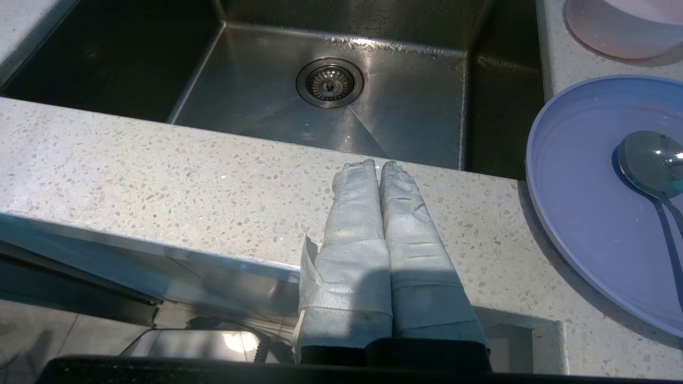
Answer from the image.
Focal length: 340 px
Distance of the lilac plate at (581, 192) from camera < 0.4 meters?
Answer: Yes
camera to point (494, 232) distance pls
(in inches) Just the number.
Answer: 9.3
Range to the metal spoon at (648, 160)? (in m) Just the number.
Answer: 0.243
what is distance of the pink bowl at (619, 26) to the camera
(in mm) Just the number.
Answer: 289
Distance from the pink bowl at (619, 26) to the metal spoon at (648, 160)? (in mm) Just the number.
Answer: 128
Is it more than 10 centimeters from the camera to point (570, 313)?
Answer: Yes
